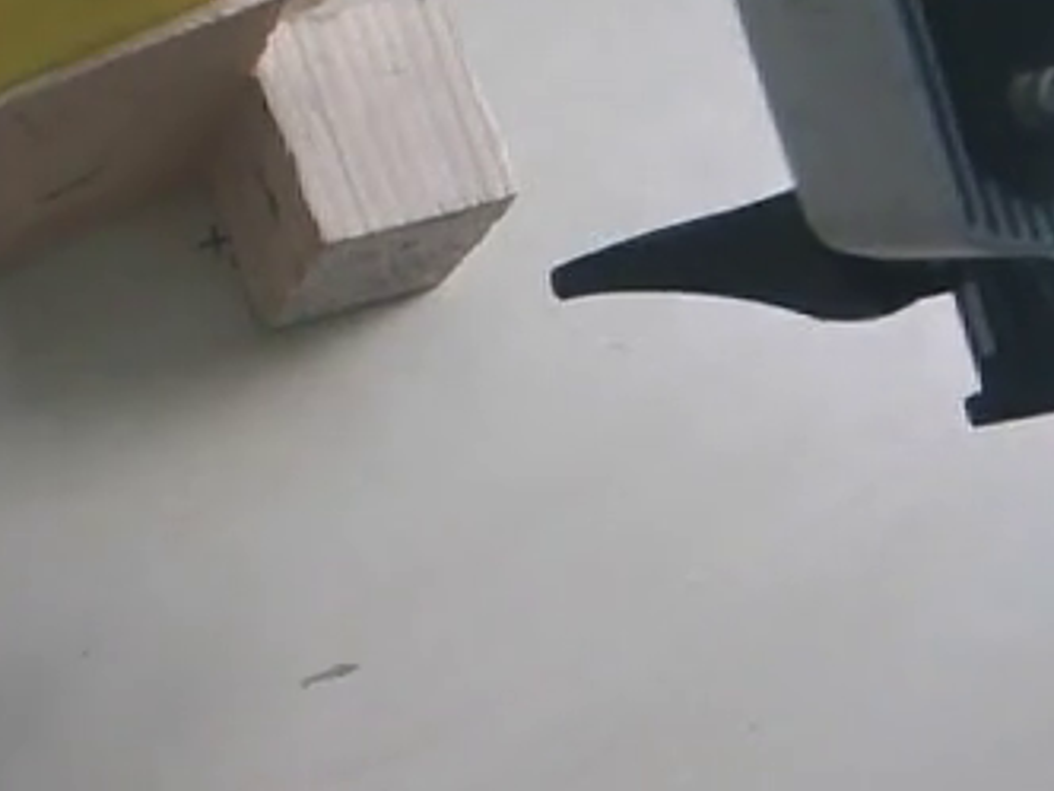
Input: Tell me how wide the small pale wooden cube at column 363, row 176 is.
Output: 6.4 centimetres
Input: how far away is the small pale wooden cube at column 363, row 176 from the camera in this shot
Output: 32.7 centimetres
